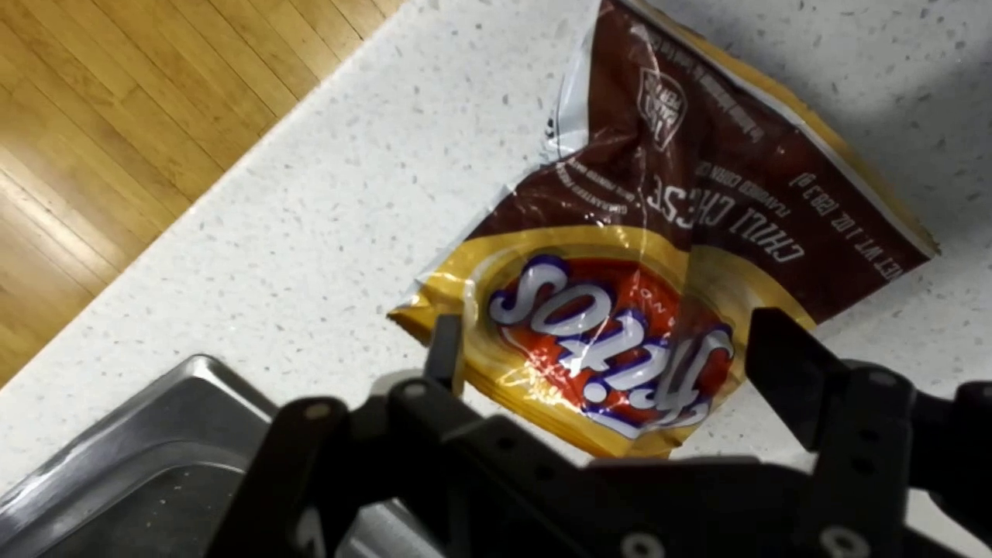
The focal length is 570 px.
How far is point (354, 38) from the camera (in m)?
1.031
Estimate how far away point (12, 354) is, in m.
1.487
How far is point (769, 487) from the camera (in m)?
0.092
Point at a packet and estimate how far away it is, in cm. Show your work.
Pixel: (707, 211)
Edge pixels: (558, 435), (790, 94)
Size in pixels = sqrt((790 - 558)**2 + (435 - 94)**2) = 412 px
True size ~ 11.3 cm
Distance = focal length * true size / size in pixels = 570 * 11.3 / 412 = 15.6 cm
